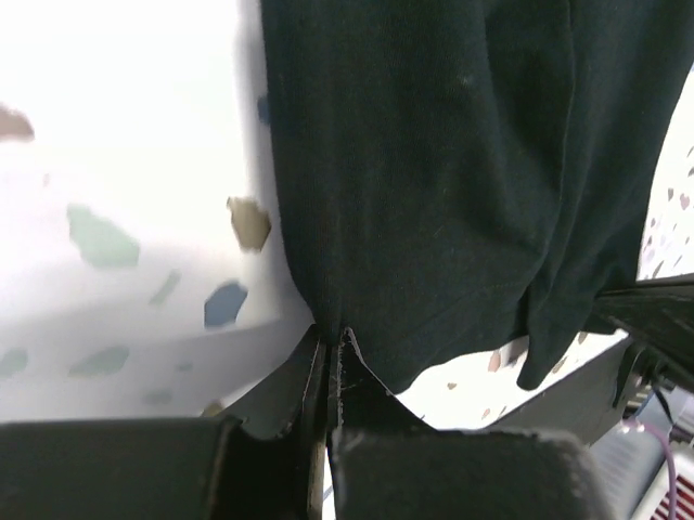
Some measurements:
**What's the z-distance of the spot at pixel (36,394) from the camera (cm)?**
10.4

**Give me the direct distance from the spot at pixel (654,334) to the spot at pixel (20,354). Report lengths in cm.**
29.8

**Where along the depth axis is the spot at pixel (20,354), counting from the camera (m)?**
0.099

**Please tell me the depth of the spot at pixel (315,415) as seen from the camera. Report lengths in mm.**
80

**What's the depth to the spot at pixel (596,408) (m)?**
0.390

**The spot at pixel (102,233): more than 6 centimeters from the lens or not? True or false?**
True

